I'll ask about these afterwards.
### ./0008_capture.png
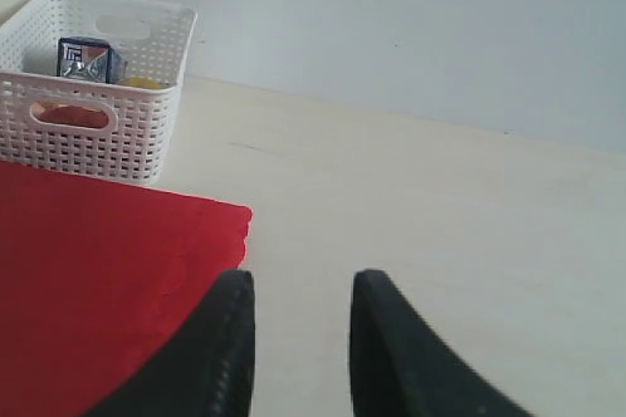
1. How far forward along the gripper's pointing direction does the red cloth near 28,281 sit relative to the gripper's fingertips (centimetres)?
22.2 centimetres forward.
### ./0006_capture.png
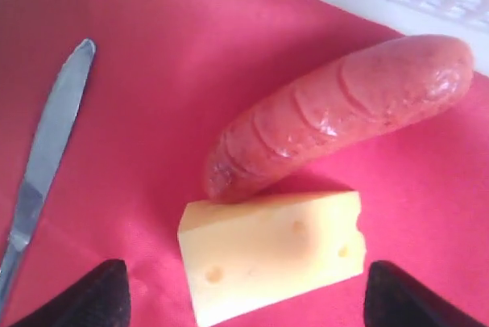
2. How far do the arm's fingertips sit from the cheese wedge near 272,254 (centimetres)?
Distance is 1.9 centimetres.
